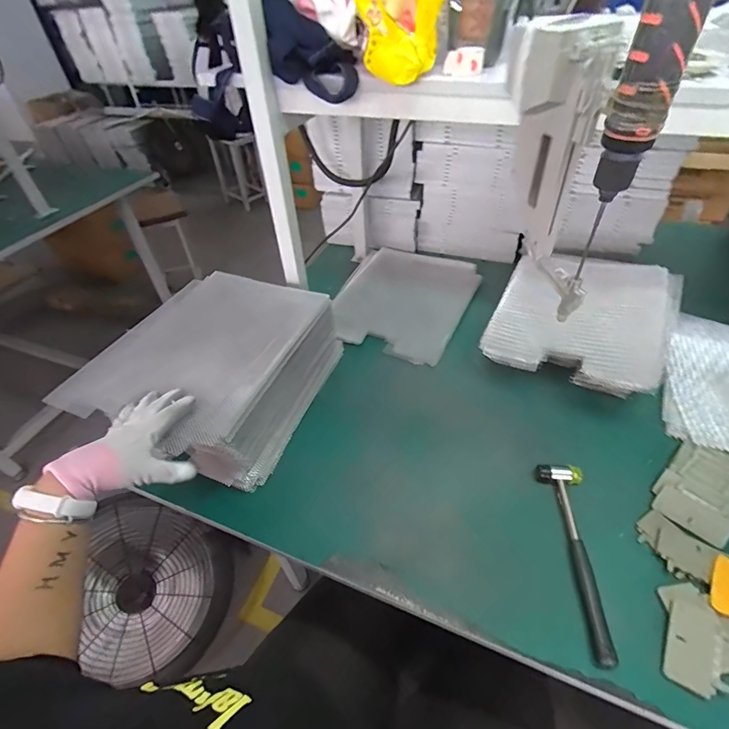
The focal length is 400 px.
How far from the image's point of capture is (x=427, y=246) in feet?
3.51

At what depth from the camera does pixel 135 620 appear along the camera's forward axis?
90.5 centimetres

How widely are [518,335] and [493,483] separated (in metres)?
0.25

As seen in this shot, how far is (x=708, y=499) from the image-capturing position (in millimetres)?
548

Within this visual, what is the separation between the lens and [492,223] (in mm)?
1004

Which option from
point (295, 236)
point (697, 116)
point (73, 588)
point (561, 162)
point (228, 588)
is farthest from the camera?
point (228, 588)

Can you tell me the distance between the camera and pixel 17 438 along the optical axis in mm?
1402

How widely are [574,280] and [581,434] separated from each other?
39.8cm

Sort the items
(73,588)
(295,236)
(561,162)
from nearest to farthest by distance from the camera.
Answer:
(561,162) → (73,588) → (295,236)

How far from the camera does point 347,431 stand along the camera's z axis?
0.69 m

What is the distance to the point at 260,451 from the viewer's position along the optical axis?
2.000 ft

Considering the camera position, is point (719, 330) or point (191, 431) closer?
point (191, 431)

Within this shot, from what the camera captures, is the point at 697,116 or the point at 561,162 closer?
the point at 561,162

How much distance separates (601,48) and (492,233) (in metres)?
0.76

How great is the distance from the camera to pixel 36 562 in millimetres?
387

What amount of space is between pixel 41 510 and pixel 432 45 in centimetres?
67.0

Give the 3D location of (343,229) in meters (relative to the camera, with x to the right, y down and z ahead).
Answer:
(-0.052, -0.340, 1.013)

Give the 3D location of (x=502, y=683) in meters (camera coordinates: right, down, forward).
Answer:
(0.192, 0.444, 0.563)

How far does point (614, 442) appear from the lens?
2.180 ft

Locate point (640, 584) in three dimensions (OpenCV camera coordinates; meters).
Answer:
(0.393, 0.313, 0.575)

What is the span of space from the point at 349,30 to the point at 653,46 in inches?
16.49

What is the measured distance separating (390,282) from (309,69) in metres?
0.49

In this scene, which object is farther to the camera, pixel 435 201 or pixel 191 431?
pixel 435 201
